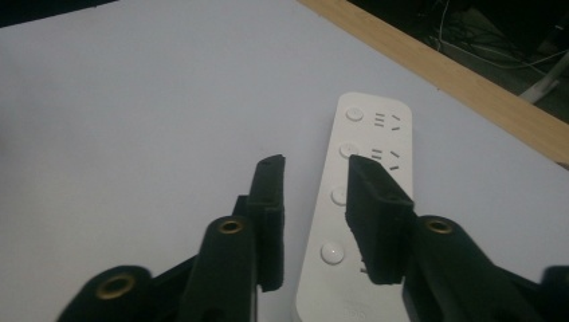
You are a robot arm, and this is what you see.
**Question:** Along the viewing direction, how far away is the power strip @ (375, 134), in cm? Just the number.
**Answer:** 25

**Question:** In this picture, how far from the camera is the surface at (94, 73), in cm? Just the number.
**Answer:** 33

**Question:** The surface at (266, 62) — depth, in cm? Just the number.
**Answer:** 36

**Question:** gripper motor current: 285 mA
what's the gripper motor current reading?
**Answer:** The gripper motor current is 285 mA.

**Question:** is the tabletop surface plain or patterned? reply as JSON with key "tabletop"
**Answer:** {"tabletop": "plain"}

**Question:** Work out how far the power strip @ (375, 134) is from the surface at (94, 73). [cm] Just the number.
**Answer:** 31

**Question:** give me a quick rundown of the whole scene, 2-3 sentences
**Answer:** A black two-finger gripper is in front of a white power strip lying on a pale tabletop. The strip has a row of round buttons next to its sockets. Past the table's wood-coloured edge it's dark, with some loose cables visible.

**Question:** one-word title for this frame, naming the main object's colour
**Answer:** White

